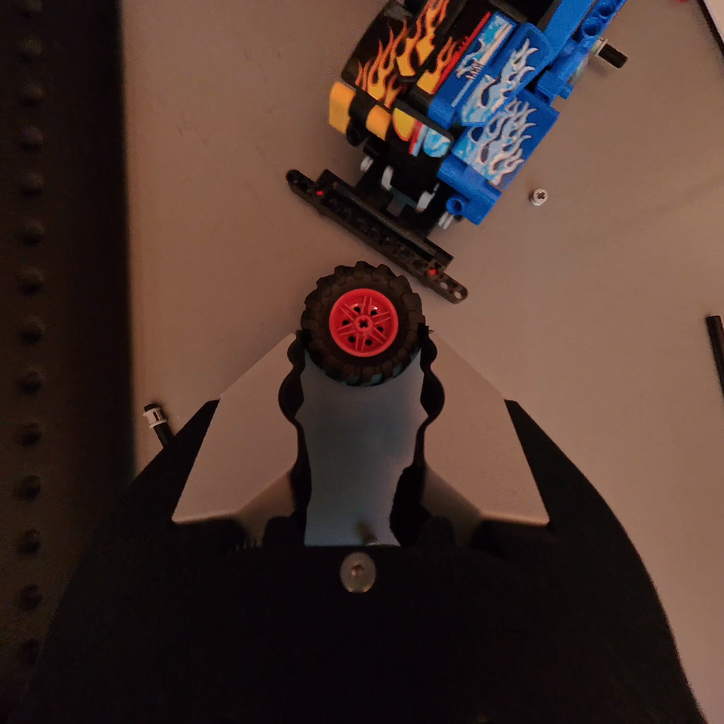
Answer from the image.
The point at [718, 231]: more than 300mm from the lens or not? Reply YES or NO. NO
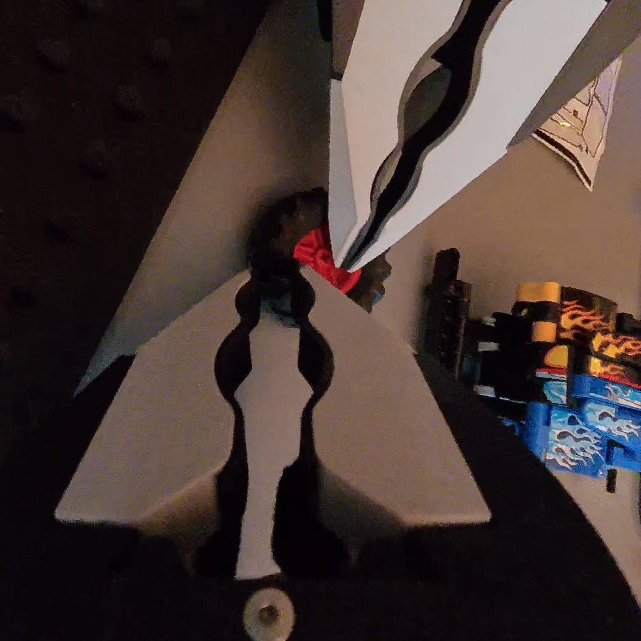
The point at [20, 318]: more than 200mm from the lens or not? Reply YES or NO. NO
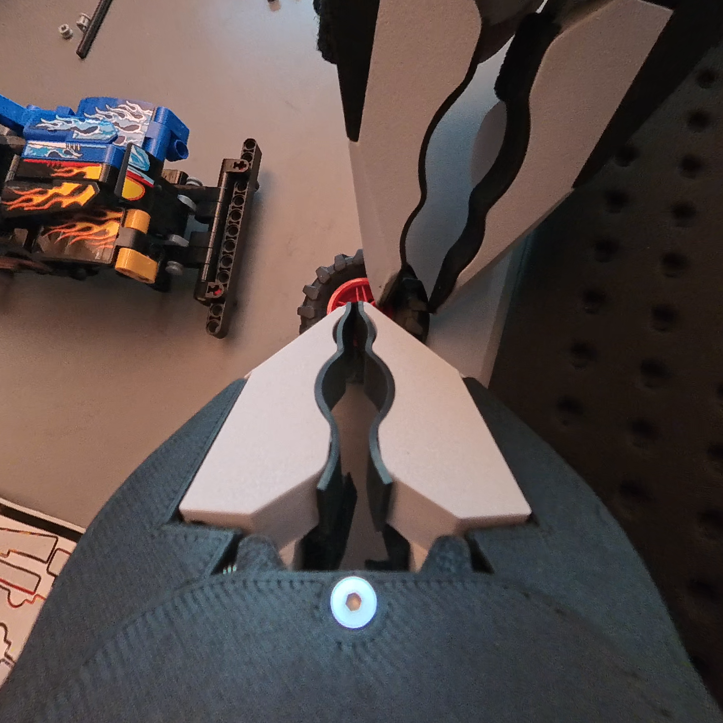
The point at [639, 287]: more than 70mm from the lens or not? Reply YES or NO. YES
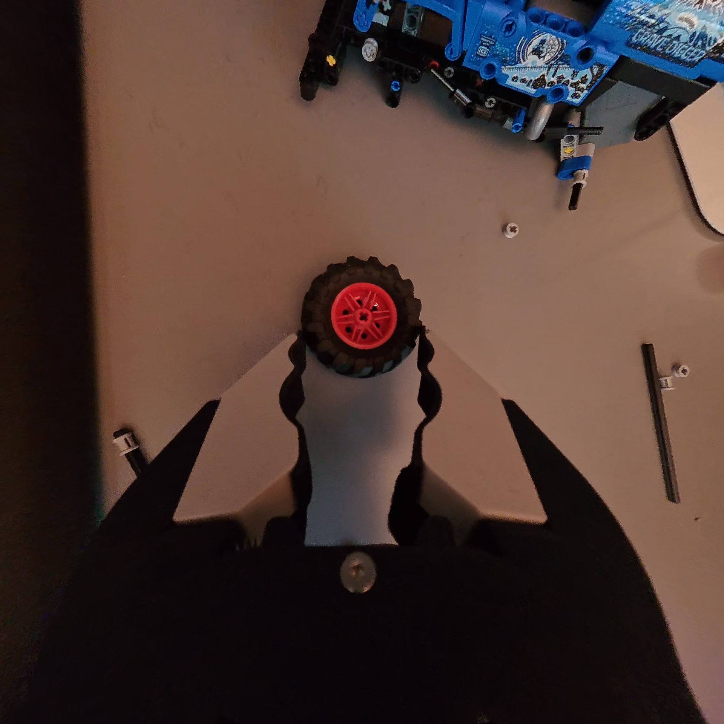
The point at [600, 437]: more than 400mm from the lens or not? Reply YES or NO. NO
